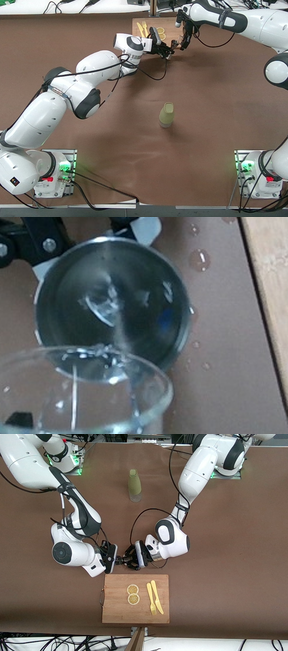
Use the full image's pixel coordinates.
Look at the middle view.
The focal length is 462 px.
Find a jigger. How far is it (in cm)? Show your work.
Pixel: (112, 304)
Edges: (40, 282), (190, 313)
Apparent size = sqrt((190 - 40)^2 + (313 - 282)^2) = 153 px
True size: about 5.1 cm
Depth = focal length * true size / apparent size = 462 * 5.1 / 153 = 15.4 cm
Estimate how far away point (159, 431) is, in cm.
12.0
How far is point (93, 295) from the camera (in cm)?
15.6
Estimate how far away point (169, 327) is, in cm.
15.5
